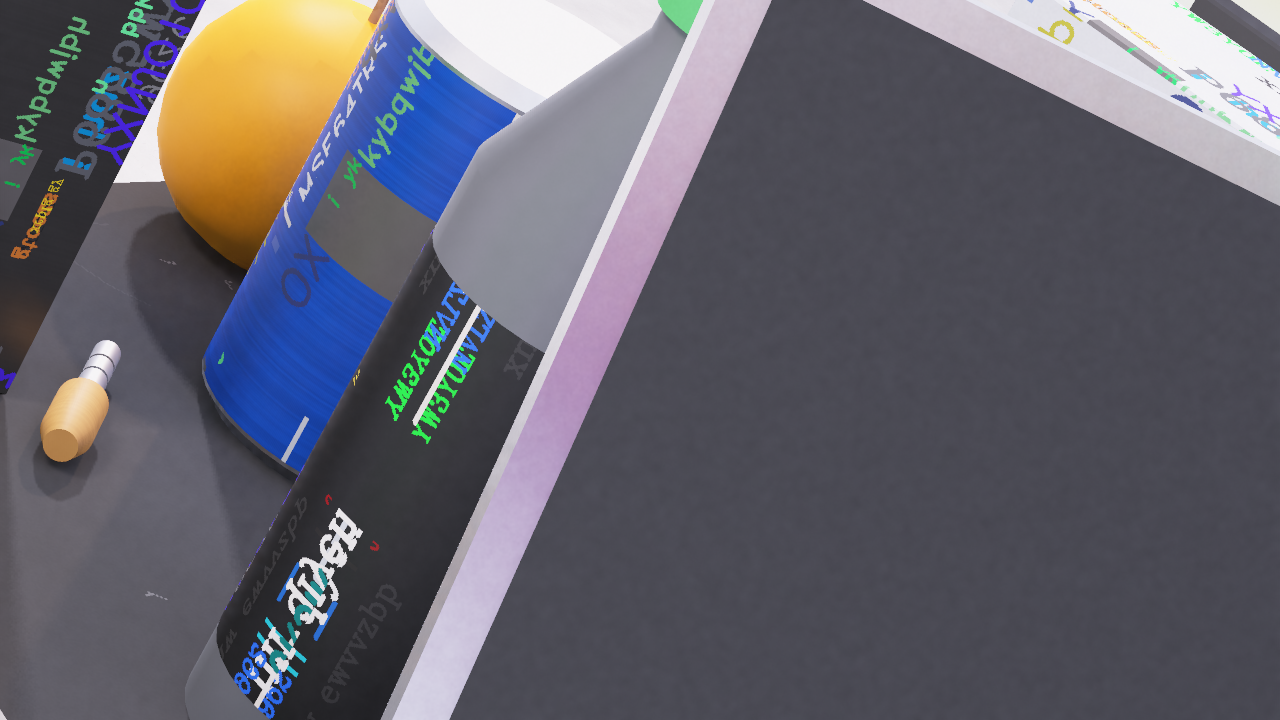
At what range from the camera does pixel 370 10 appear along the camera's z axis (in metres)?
0.921

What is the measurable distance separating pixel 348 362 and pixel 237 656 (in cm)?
12.1

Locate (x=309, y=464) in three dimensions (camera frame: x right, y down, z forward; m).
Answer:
(-0.064, 0.020, 0.712)

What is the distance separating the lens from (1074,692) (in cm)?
64.5

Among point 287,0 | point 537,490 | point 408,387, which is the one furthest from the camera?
point 287,0

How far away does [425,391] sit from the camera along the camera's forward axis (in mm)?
685

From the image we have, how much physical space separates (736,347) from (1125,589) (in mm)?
84

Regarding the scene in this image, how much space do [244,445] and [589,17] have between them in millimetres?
3440

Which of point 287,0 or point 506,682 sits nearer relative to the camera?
point 506,682

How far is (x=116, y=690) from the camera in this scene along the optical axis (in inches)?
28.36

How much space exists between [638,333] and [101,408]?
8.37 inches

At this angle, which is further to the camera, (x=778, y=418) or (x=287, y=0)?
(x=287, y=0)

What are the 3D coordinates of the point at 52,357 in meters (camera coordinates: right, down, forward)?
(-0.133, -0.001, 0.830)

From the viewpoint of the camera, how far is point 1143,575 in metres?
0.646

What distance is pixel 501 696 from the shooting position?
0.620 m

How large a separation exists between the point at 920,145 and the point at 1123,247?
42 mm

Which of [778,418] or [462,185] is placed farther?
[462,185]

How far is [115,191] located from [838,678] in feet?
1.153

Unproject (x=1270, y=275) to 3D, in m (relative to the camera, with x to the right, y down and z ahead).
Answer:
(0.112, -0.015, 0.648)

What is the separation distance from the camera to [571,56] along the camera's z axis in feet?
2.729

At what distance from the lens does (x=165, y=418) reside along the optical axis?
83.2 cm

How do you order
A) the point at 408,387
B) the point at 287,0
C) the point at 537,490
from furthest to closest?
the point at 287,0, the point at 408,387, the point at 537,490

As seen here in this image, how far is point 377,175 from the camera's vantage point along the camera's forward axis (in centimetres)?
81.1
